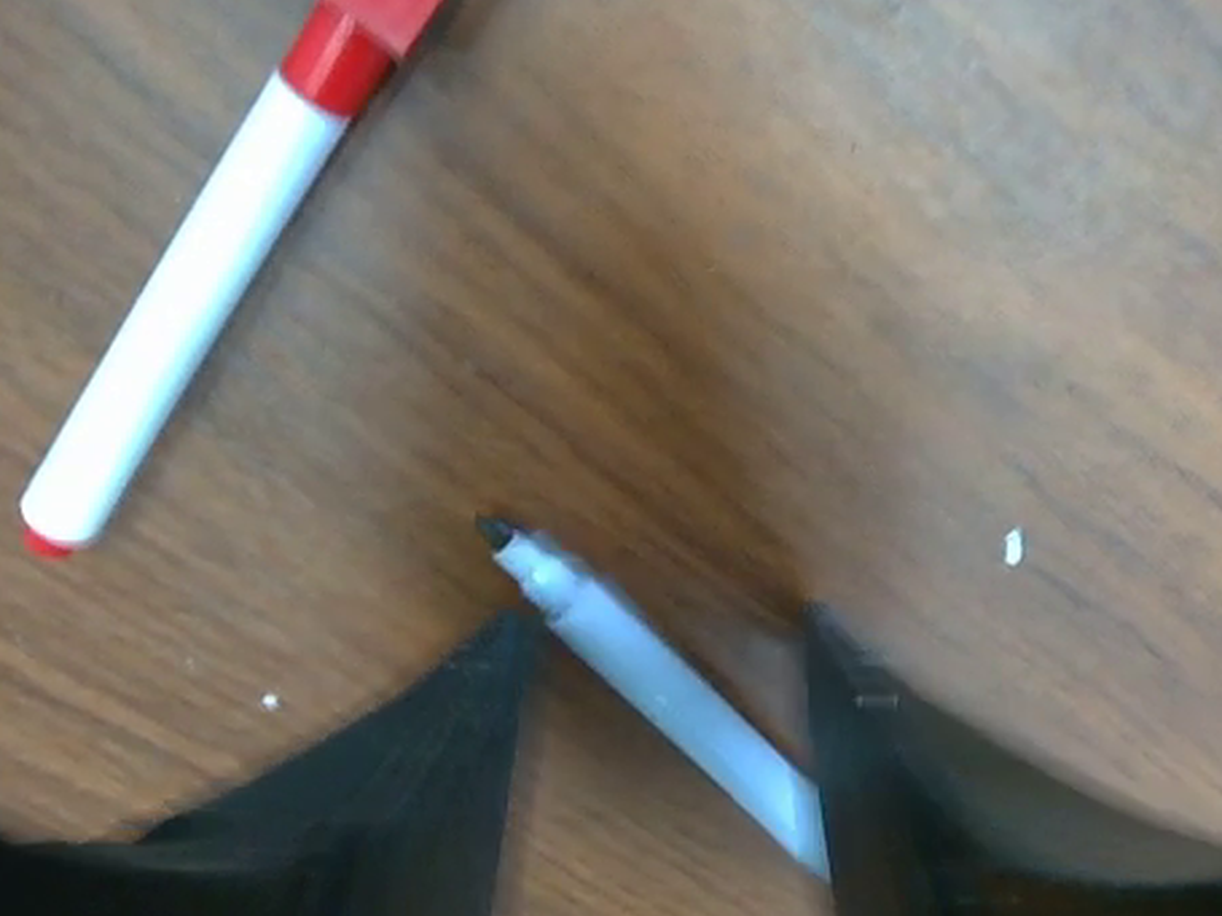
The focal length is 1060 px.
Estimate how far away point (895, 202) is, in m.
0.13
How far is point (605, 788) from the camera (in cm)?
16.6
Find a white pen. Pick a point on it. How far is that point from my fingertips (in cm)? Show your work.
Where the fingertips would meet: at (658, 630), depth: about 14.9 cm
White pen: at (584, 608), depth: about 14.8 cm
Forward = object depth - fingertip depth = 14.8 - 14.9 = -0.1 cm
Right of the fingertips: about -1.0 cm
Down from the fingertips: about -0.3 cm
Total distance = sqrt(forward^2 + right^2 + down^2) = sqrt((-0.1)^2 + (-1.0)^2 + (-0.3)^2) = 1.0 cm
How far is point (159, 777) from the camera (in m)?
0.16
